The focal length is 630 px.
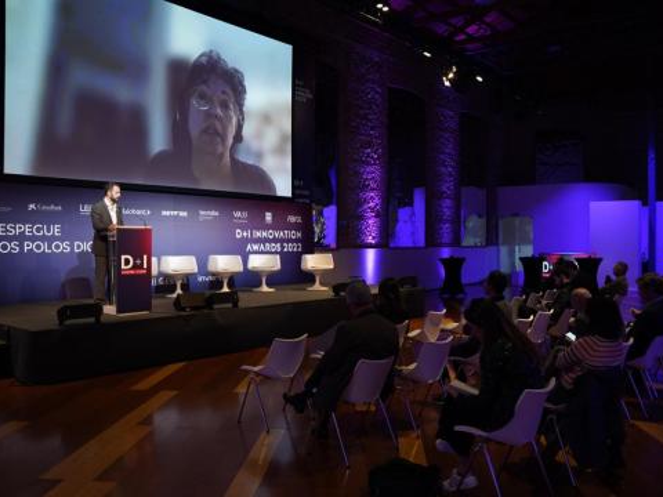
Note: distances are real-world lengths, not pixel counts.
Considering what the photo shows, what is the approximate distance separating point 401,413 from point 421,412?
170mm

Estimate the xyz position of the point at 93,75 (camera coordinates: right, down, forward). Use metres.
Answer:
(-3.07, -2.24, 8.30)

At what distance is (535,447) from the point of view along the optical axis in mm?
3286

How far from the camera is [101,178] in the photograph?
8471 mm

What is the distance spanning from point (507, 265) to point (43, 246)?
12204 mm

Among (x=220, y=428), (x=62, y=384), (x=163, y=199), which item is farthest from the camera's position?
(x=163, y=199)

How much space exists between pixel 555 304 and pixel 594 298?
2.82 meters

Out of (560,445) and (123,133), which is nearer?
(560,445)

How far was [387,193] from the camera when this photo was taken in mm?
14283

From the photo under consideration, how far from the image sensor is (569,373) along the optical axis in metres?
3.57

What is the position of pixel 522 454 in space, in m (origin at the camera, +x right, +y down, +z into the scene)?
(1.26, 1.36, 4.04)

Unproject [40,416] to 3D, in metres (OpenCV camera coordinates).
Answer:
(-2.25, 1.30, 5.01)

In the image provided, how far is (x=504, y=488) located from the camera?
3498mm

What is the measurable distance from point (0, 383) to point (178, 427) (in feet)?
8.12

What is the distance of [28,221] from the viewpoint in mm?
7934

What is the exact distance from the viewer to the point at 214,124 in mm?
9795

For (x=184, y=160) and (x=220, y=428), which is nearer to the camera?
(x=220, y=428)

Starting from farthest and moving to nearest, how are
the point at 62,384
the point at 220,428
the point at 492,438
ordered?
the point at 62,384 > the point at 220,428 > the point at 492,438

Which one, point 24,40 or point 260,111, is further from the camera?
point 260,111

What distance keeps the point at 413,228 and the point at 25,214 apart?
9.68 m

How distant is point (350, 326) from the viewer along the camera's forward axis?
13.3 feet

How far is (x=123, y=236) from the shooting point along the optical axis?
21.9 feet

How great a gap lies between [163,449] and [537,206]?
15317 mm
